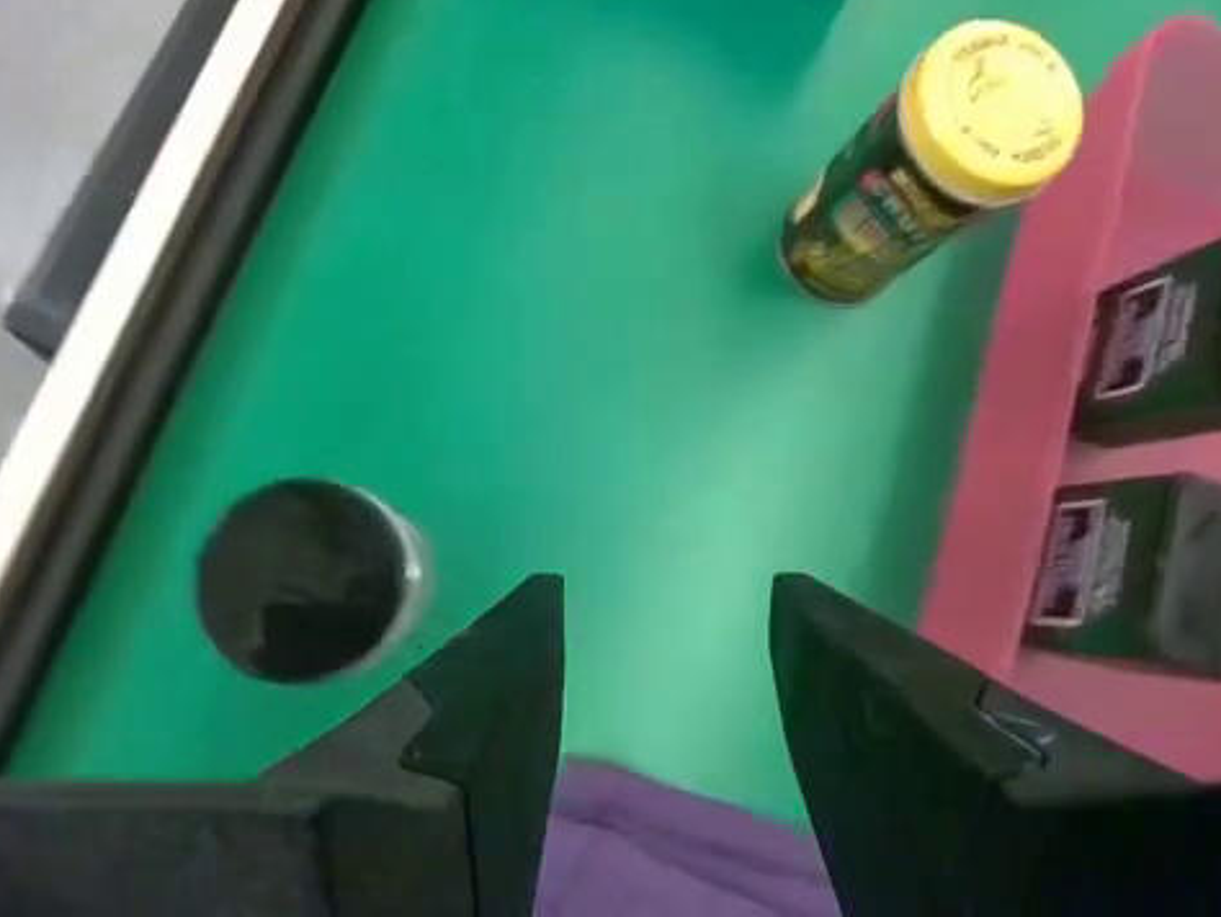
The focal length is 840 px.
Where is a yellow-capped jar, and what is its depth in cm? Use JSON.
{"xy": [967, 140], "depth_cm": 21.9}
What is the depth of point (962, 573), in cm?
29.1
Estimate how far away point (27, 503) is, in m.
0.261
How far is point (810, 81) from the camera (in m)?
0.337
